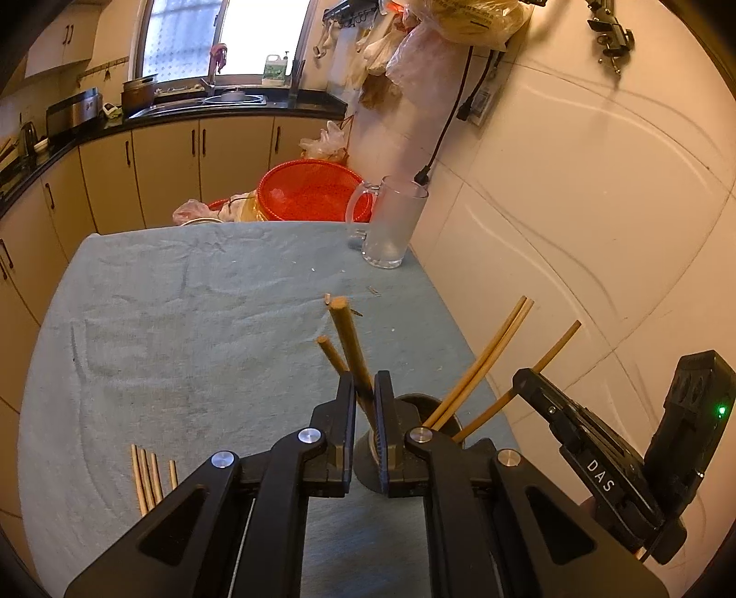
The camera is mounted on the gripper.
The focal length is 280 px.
Which lies at a shorter distance from the camera: the red basket at (318, 189) or the spot at pixel (439, 79)? Tell me briefly.
=> The spot at pixel (439, 79) is nearer the lens.
Depth reading at the blue cloth at (184, 322)? Report lengths in cm. Tell me briefly.
=> The blue cloth at (184, 322) sits about 32.4 centimeters away.
Which has the lower depth value, the spot at pixel (279, 453) or the spot at pixel (516, 221)? Tell me briefly.
=> The spot at pixel (279, 453).
What's the depth of the spot at pixel (166, 149) in this frame? Report lengths in cm. Tell me briefly.
=> I'd estimate 95.5 centimeters.
I'd like the distance from the camera to the spot at pixel (418, 310). Report lengths in cm. Tell me briefly.
=> 45.6 centimeters or so.
